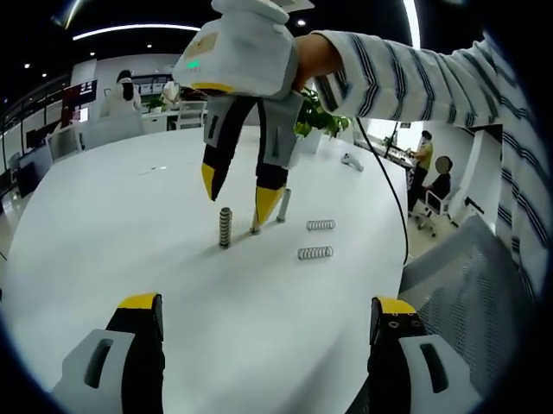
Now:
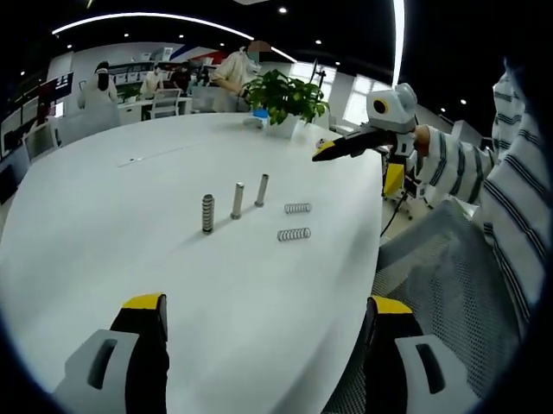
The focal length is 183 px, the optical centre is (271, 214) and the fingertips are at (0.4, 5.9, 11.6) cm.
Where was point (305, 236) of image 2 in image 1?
[327, 255]
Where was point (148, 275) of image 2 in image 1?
[159, 284]
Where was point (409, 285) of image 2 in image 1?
[431, 308]
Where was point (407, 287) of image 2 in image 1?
[429, 311]
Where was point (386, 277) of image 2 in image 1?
[409, 299]
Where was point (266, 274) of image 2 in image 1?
[283, 293]
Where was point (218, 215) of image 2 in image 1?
[236, 229]
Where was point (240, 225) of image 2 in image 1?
[259, 241]
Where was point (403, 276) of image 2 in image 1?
[426, 298]
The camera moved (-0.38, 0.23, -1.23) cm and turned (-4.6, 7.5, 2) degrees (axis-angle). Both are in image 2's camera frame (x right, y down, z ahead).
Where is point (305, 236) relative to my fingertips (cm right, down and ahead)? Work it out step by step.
Same point in image 1: (327, 255)
Lens distortion: small
With the camera's turn undone = (327, 255) rotated by (4.6, -7.5, -2) degrees = (302, 237)
Shift in x = 302 − 305 = -3 px, too small to triangulate
Depth ≈ 28.0 cm
Right of the camera ≈ 5.3 cm
Down from the camera ≈ 3.5 cm
From the fingertips = (right, down, depth) − fingertips = (5.3, 3.5, 28.0) − (0.4, 5.9, 11.6) = (4.9, -2.4, 16.4) cm
Between the fingers? no
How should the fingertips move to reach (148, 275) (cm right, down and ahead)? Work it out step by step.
Same point in image 1: (159, 284)
Lens distortion: too large to triangulate
Depth ≈ 16.6 cm
Right of the camera ≈ -14.2 cm
Down from the camera ≈ 7.0 cm
From the fingertips = (right, down, depth) − fingertips = (-14.2, 7.0, 16.6) − (0.4, 5.9, 11.6) = (-14.6, 1.1, 5.0) cm
Between the fingers? no
